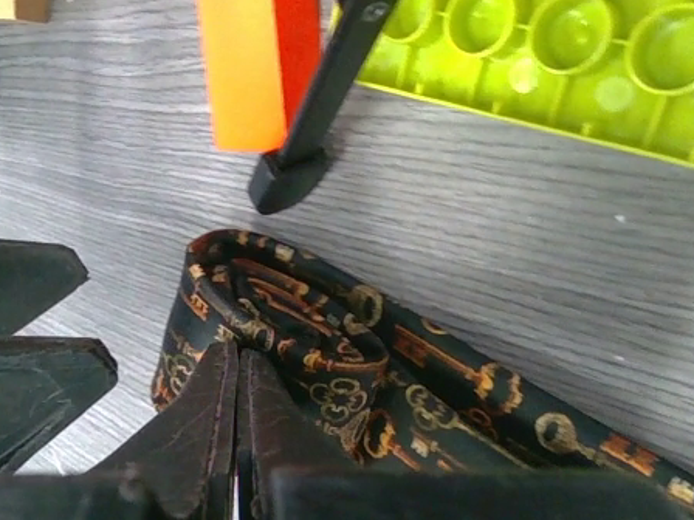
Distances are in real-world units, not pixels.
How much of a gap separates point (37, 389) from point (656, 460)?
123mm

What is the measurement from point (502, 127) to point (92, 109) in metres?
0.143

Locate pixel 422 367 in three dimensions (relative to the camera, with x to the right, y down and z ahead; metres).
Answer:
(0.016, 0.024, 0.151)

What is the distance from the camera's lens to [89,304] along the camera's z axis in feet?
0.776

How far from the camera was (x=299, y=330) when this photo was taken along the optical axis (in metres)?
0.146

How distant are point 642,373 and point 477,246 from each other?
3.9 centimetres

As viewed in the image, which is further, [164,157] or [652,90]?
[164,157]

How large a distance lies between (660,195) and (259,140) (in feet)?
0.275

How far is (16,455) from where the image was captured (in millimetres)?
142

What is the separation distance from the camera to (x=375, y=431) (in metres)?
0.151

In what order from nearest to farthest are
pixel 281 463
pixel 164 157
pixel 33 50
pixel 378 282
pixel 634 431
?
pixel 281 463 < pixel 634 431 < pixel 378 282 < pixel 164 157 < pixel 33 50

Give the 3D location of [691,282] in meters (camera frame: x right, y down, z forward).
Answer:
(0.058, 0.004, 0.123)

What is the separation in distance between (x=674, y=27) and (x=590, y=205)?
32mm

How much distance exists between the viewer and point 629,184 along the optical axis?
12.7 centimetres

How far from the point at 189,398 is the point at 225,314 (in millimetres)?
38

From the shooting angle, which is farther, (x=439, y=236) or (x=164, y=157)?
(x=164, y=157)

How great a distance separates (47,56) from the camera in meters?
0.230

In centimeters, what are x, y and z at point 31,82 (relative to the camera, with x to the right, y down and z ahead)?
(-11.8, -6.7, 23.9)

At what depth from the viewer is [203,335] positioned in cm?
14.8

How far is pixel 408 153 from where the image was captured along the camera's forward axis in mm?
151

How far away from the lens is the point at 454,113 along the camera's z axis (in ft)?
0.471

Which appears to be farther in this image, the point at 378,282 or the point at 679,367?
the point at 378,282

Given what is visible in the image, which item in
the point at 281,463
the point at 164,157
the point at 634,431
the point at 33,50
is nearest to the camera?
the point at 281,463
